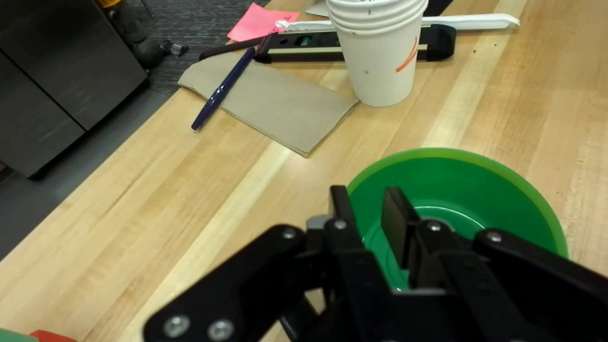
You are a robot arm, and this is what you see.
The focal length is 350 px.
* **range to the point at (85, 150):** 2.338 m
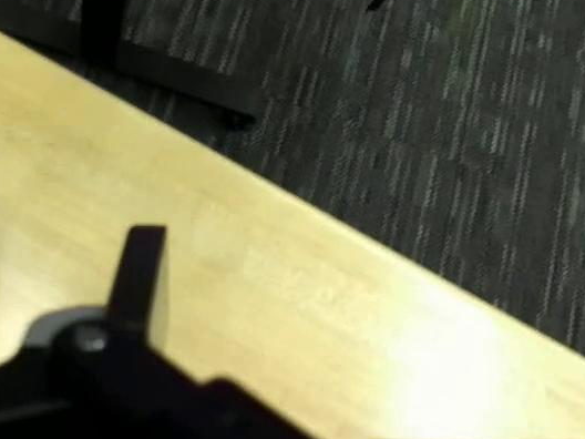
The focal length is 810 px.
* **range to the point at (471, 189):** 1.565 m
